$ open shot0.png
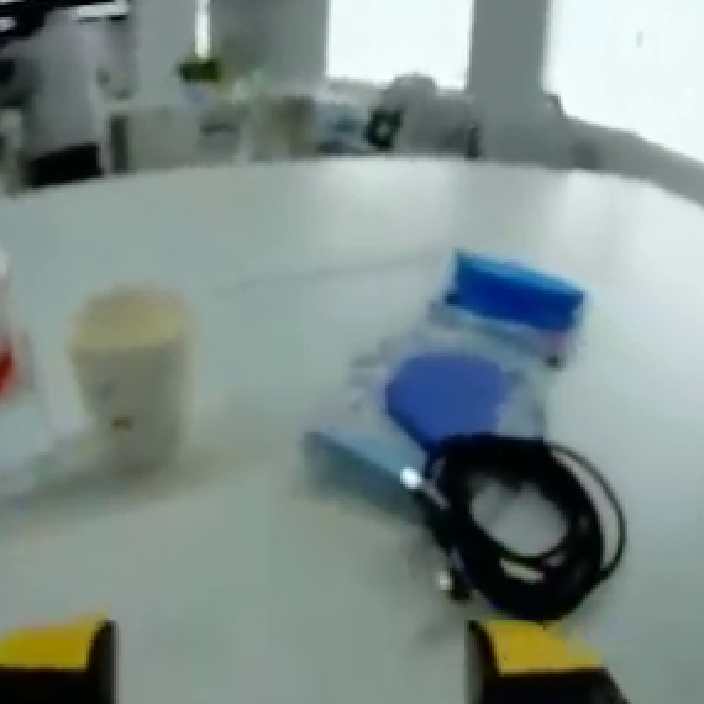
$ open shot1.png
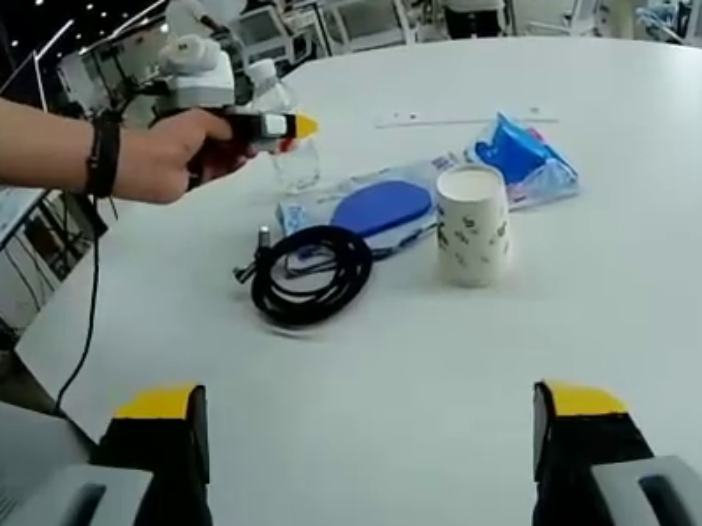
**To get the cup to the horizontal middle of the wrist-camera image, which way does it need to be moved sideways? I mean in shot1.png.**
Left

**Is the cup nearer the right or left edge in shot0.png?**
Left

